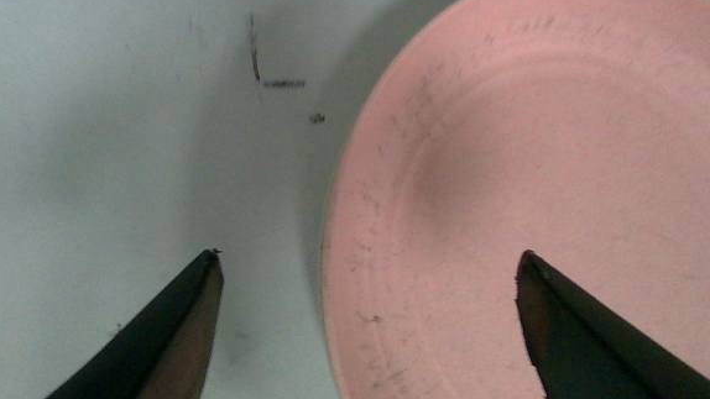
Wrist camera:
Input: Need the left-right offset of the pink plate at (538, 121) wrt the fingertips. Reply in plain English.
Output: 3.2in right to line up with the pink plate.
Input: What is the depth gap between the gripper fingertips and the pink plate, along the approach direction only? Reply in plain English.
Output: About 3.9in.
